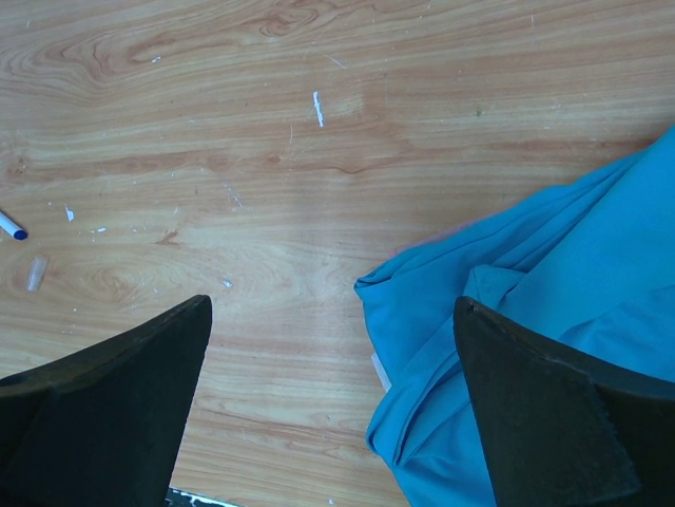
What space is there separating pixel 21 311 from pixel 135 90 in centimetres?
24.0

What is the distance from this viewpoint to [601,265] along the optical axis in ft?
0.632

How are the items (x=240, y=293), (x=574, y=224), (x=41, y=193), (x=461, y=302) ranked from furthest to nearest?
(x=41, y=193) → (x=240, y=293) → (x=574, y=224) → (x=461, y=302)

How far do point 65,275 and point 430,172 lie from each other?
13.14 inches

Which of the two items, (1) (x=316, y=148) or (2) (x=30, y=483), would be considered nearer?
(2) (x=30, y=483)

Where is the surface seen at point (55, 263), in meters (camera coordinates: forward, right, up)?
(0.376, -0.259, -0.012)

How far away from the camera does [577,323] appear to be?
20.0 cm

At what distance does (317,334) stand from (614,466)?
232 millimetres

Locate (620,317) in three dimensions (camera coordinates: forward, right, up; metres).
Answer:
(0.200, 0.141, -0.033)

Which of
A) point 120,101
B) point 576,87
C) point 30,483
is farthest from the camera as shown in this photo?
point 120,101

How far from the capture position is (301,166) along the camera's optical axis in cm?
29.3

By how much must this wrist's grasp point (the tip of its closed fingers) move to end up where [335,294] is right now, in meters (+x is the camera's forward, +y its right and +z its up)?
(0.134, 0.007, -0.010)

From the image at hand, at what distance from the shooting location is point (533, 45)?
0.793ft

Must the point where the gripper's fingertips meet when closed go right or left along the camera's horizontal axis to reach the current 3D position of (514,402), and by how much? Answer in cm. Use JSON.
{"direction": "right", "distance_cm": 5.0}

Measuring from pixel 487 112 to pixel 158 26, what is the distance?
0.273 m

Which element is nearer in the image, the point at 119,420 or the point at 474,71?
the point at 119,420

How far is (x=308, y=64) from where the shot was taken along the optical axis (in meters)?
0.291

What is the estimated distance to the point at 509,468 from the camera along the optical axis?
102 mm

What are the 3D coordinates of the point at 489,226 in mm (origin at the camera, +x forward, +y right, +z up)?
(221, 84, 13)

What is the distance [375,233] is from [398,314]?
0.201 ft

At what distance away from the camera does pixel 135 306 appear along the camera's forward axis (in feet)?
1.128

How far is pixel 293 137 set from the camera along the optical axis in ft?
0.966

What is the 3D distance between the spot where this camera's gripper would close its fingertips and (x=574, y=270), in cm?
13.0

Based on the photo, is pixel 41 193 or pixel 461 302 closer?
pixel 461 302

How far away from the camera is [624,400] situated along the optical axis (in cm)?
6.1

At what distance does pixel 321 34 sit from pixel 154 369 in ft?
0.857

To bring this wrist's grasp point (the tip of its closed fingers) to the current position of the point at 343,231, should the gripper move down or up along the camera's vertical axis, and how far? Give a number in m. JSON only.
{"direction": "up", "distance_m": 0.033}
